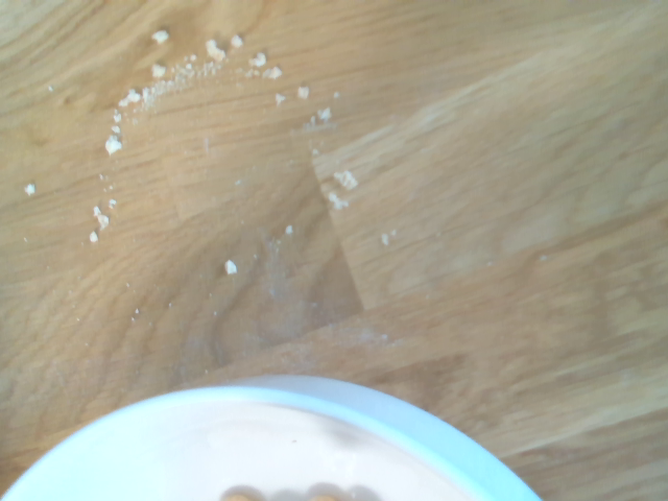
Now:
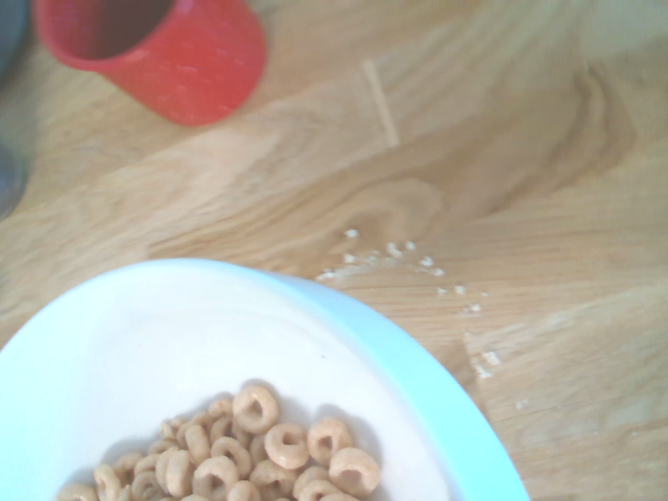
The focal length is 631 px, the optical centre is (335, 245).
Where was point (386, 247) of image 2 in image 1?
[206, 48]
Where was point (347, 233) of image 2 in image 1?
[155, 36]
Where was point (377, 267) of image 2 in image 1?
[196, 79]
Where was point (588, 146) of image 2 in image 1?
out of view
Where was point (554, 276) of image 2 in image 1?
[427, 52]
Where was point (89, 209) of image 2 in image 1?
out of view
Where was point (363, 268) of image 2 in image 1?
[178, 83]
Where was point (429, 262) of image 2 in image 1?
[263, 60]
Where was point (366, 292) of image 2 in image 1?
[184, 115]
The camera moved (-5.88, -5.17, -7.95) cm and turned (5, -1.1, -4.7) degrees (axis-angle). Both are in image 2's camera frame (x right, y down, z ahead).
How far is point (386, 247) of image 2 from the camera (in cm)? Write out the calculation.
In image 1: (206, 48)
Lens distortion: small
Corrected for the turn = (206, 48) rotated by (-5, 1.1, 4.7) degrees = (235, 98)
Shift in x = 235 - 386 = -151 px
Pixels from centre = 235 - 335 = -100 px
Depth = (focal length · move right - pixels from centre · move ahead) / shift = (631 · (-5.88) - (-100) · (-7.95)) / (-151) = (-3710.28 - 795) / (-151) = -4505.28 / (-151) = 29.8 cm
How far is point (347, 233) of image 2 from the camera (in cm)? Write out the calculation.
In image 1: (155, 36)
Lens distortion: small
Corrected for the turn = (155, 36) rotated by (-5, 1.1, 4.7) degrees = (187, 83)
Shift in x = 187 - 347 = -160 px
Pixels from centre = 187 - 335 = -148 px
Depth = (focal length · move right - pixels from centre · move ahead) / shift = (631 · (-5.88) - (-148) · (-7.95)) / (-160) = (-3710.28 - 1176.6) / (-160) = -4886.88 / (-160) = 30.5 cm
